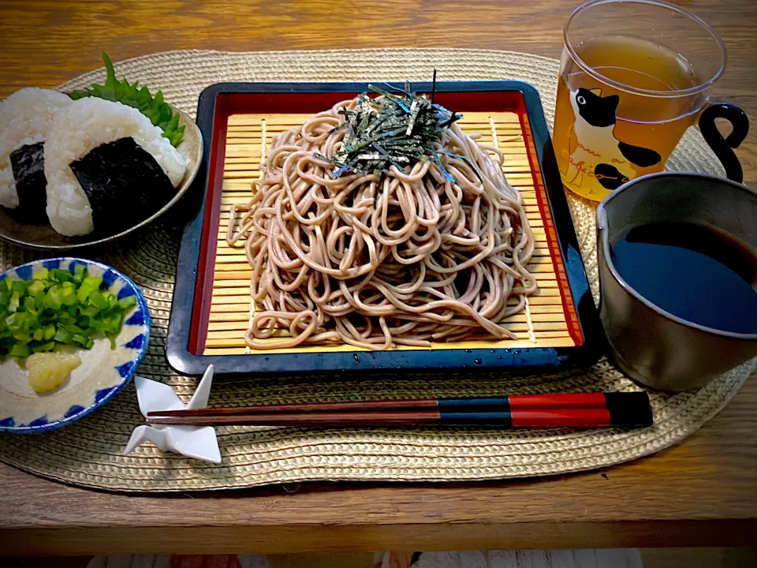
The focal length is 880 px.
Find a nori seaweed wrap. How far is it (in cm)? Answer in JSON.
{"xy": [121, 184], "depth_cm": 44.6}
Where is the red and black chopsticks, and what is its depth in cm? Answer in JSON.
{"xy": [430, 412], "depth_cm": 39.7}
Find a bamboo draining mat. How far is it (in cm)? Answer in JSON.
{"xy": [238, 270], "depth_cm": 45.7}
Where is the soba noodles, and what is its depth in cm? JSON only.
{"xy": [381, 245], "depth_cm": 42.9}
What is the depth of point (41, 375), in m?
0.40
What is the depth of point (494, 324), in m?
0.43
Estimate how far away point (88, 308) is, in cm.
41.7
